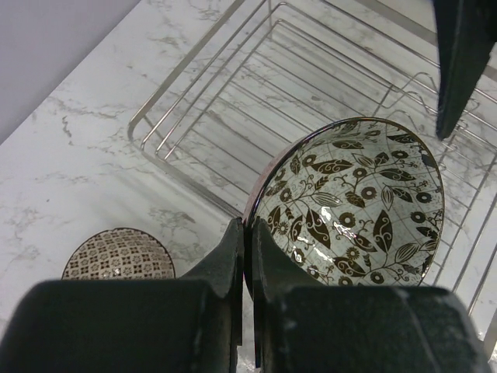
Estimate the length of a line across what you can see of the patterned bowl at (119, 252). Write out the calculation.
Physical span ≈ 10.6 cm
Edges: (73, 253), (168, 253)
Span in pixels = 168 − 73 = 95 px
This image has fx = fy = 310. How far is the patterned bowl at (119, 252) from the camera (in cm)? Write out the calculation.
Distance = focal length × physical span ÷ span in pixels = 310 × 10.6 ÷ 95 = 34.6 cm
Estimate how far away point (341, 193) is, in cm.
19.1
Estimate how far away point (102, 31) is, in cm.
45.6
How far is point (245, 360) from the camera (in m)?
0.095
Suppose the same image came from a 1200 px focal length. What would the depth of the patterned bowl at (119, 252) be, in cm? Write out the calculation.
Distance = focal length × physical span ÷ span in pixels = 1200 × 10.6 ÷ 95 = 133.9 cm
